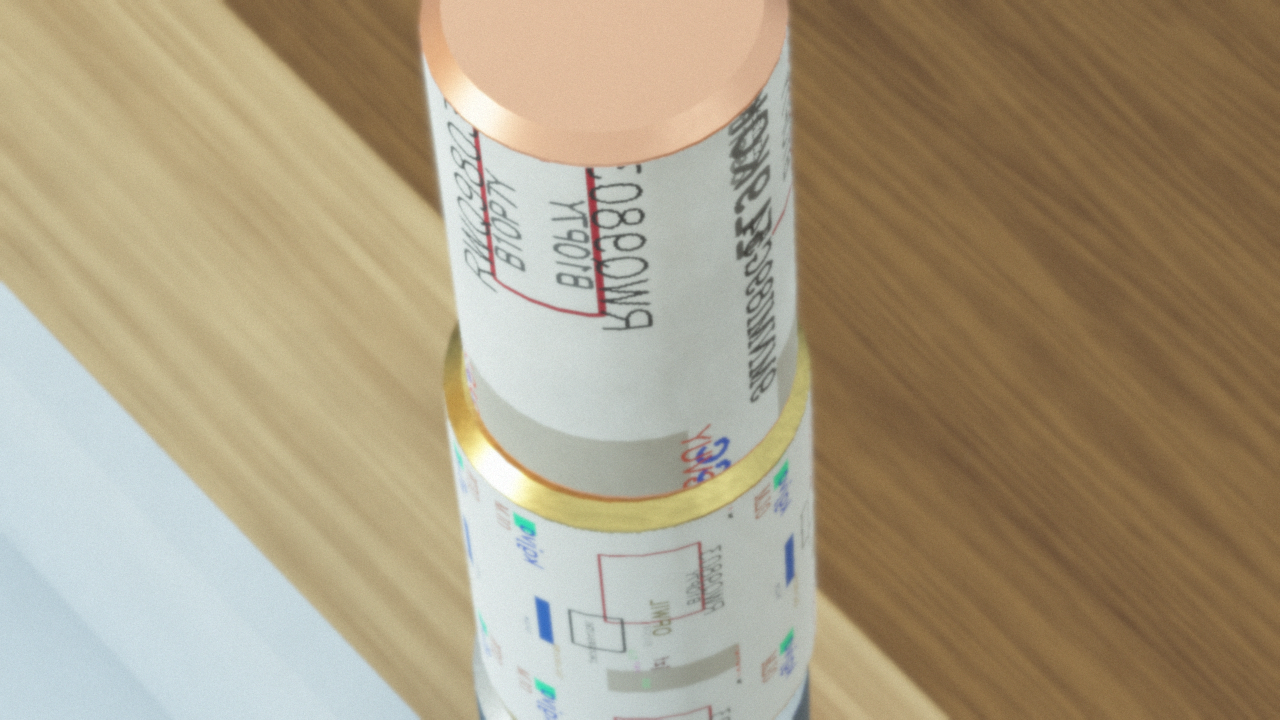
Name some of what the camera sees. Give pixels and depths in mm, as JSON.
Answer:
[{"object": "can", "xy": [619, 230], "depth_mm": 839}]

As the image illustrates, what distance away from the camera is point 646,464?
0.91m

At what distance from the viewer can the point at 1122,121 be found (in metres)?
2.36

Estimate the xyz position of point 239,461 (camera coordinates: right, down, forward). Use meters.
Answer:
(-0.105, 0.027, 1.231)

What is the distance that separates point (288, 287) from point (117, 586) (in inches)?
5.42

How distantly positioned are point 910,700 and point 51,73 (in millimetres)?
308

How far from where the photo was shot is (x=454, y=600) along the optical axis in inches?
47.47

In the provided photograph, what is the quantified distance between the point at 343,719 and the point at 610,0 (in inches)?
10.52

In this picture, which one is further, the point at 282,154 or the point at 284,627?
the point at 282,154

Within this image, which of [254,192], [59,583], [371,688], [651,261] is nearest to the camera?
[651,261]

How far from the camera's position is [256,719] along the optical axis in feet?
3.66

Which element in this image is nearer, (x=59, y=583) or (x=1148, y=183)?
(x=59, y=583)

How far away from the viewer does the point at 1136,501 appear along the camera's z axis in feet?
7.35

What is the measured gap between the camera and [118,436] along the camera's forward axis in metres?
1.09

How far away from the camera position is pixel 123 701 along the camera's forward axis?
119.1 cm

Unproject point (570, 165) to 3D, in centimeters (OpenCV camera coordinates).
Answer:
(-1.2, -3.4, 82.3)

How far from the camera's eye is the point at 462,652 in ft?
3.93

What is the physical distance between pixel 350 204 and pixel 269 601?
0.744 ft
